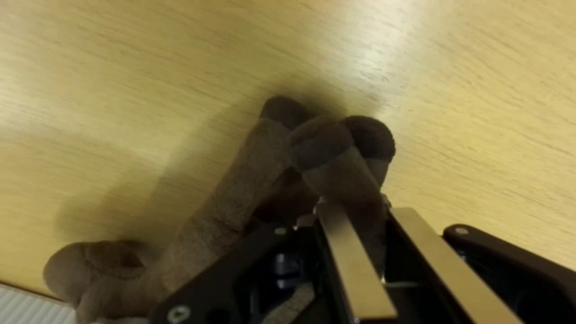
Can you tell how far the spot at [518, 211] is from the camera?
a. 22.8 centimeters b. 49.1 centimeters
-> a
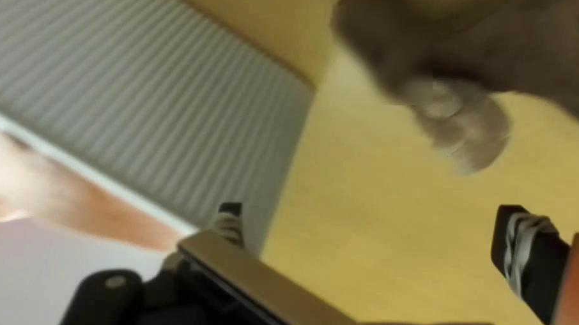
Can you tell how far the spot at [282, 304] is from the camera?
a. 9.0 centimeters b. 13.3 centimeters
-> a
